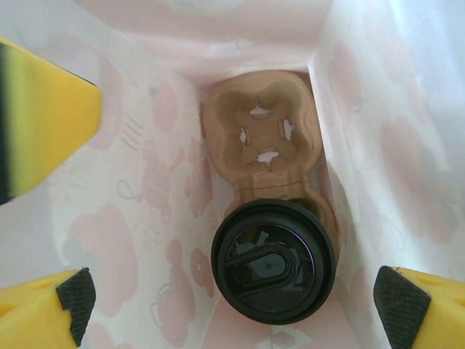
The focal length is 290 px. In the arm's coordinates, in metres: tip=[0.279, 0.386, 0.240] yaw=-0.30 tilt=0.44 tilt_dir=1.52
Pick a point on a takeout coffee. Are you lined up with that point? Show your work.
Takeout coffee: pixel (274, 260)
Going straight down, the gripper lands at: (250, 221)
Gap right in the image ≈ 0.015 m
Gap up in the image ≈ -0.026 m
Image right, in the arm's axes = (cos(yaw), sin(yaw)) = (cos(-0.30), sin(-0.30)) = (0.955, -0.296)
Image up, in the arm's axes = (-sin(yaw), cos(yaw)) = (0.296, 0.955)
Move = gap right · image right + gap up · image up = 0.015 · (0.955, -0.296) + (-0.026) · (0.296, 0.955) = (0.007, -0.029) m
New position = tip + move = (0.279, 0.386) + (0.007, -0.029) = (0.286, 0.357) m
Length of the move = √(0.007² + (-0.029)²) = 0.030 m
Lined up (within 0.02 m)? 0.030 ≥ 0.02, so no
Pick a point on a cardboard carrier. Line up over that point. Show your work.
Cardboard carrier: pixel (261, 123)
Going straight down, the gripper lands at: (250, 221)
Gap right in the image ≈ 0.006 m
Gap up in the image ≈ 0.081 m
Image right, in the arm's axes = (cos(yaw), sin(yaw)) = (cos(-0.30), sin(-0.30)) = (0.955, -0.296)
Image up, in the arm's axes = (-sin(yaw), cos(yaw)) = (0.296, 0.955)
Move = gap right · image right + gap up · image up = 0.006 · (0.955, -0.296) + 0.081 · (0.296, 0.955) = (0.030, 0.076) m
New position = tip + move = (0.279, 0.386) + (0.030, 0.076) = (0.309, 0.462) m
Length of the move = √(0.030² + 0.076²) = 0.082 m
Lined up already (within 0.02 m)? 0.082 ≥ 0.02, so no
